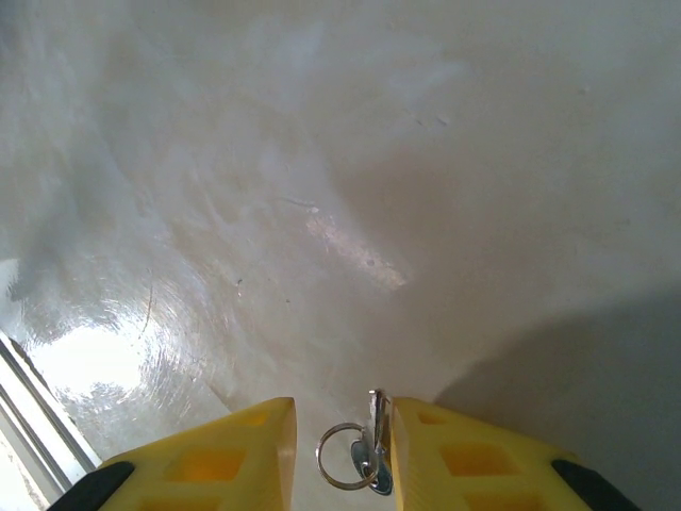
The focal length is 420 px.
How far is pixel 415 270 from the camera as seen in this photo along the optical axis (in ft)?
0.282

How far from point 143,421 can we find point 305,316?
3.67 inches

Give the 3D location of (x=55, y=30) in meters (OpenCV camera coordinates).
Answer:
(-0.093, -0.075, 0.136)

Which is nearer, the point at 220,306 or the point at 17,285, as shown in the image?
the point at 220,306

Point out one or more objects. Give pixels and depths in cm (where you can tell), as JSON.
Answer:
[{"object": "small silver key", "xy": [372, 444], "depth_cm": 9.9}, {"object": "wire ring", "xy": [343, 460]}]

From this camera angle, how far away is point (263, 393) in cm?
11.6

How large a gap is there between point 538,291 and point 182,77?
101 mm

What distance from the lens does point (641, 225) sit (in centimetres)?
6.5

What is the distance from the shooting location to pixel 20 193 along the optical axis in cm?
17.0

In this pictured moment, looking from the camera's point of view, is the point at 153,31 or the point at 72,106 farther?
the point at 72,106

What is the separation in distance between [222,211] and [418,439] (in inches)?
2.91

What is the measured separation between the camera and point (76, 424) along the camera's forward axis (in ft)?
0.602

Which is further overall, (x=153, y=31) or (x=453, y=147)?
(x=153, y=31)

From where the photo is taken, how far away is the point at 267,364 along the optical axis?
113 millimetres

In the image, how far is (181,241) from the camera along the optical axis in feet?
0.401

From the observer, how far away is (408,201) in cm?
8.4

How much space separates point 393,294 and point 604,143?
47mm

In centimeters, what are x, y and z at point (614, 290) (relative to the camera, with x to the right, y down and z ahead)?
(4.5, 0.5, 6.8)
